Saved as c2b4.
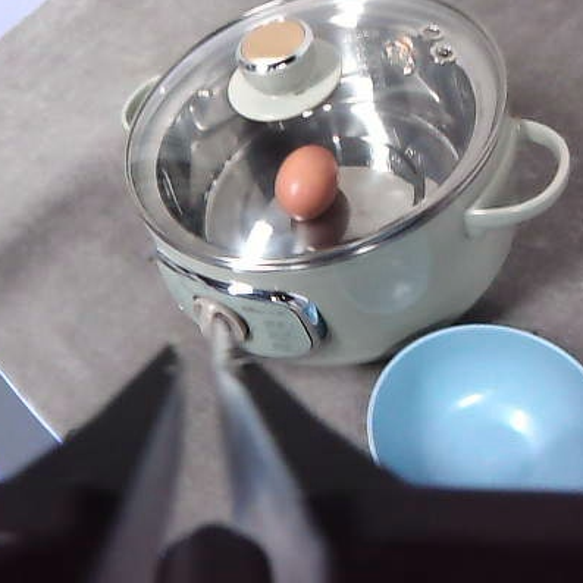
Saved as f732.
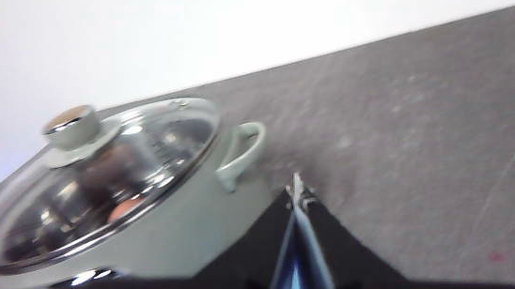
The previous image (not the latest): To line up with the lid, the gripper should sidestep right.
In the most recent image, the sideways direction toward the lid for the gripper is left.
